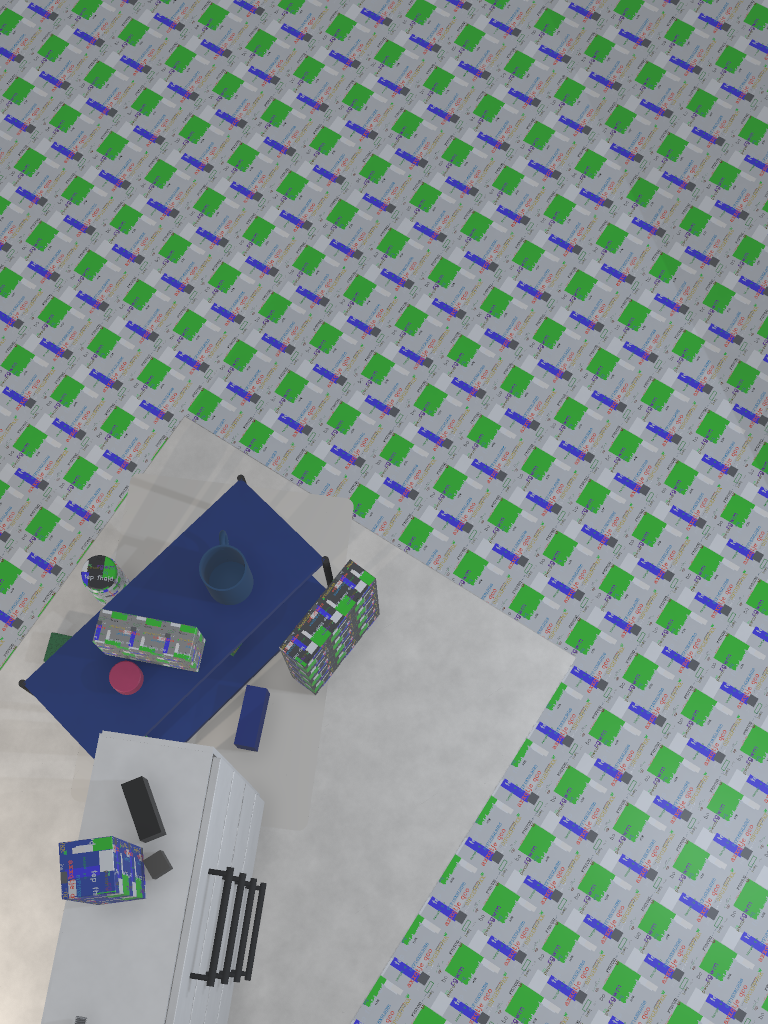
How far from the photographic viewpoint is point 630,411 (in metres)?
3.721

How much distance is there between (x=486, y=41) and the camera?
4.043 m

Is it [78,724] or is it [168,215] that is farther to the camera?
[168,215]

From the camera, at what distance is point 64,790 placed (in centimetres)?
268.5

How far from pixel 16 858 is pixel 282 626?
2.084 ft

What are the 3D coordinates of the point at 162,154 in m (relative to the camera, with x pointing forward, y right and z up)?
(3.962, -0.598, 0.965)

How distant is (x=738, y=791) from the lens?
344.2cm

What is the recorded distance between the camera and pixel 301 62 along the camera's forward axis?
4.036 m

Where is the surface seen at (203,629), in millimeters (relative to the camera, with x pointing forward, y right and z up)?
(2476, -305, -198)

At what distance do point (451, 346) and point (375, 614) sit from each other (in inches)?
48.73

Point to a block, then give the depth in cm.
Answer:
(252, 718), 265.7 cm

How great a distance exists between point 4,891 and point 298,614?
725 millimetres

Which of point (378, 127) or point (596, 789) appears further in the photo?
point (378, 127)

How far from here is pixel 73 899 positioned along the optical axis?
1.826 meters

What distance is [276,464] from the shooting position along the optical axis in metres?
3.700

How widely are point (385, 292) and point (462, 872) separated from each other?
148.3 centimetres

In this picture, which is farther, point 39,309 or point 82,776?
point 39,309

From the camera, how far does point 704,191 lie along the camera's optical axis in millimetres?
3896
